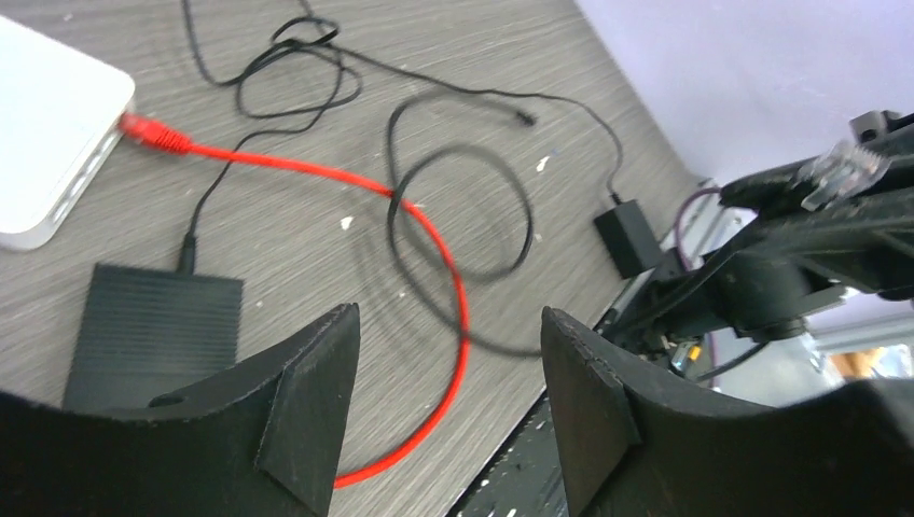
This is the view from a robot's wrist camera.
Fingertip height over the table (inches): 6
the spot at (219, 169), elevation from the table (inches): 0
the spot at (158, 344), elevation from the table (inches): 1
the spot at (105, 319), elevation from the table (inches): 1
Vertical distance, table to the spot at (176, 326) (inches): 1
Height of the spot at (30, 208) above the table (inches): 1
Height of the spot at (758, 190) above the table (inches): 9
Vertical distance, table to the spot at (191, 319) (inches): 1
